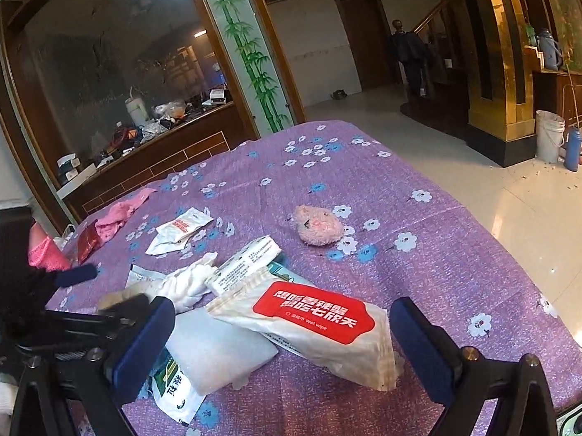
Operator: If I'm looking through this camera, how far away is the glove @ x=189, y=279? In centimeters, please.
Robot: Somewhere near 24 cm.
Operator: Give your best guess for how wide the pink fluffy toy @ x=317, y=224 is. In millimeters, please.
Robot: Around 51 mm, I'd say.
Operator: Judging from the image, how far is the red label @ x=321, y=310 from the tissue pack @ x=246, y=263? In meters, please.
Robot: That's roughly 0.09 m.
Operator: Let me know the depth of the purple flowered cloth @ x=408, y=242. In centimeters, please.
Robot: I'd estimate 22 cm.
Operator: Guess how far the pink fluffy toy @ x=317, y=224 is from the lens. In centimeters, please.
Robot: I'd say 25 cm.
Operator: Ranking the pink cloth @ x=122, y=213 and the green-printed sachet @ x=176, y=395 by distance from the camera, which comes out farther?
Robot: The pink cloth, it's more distant.
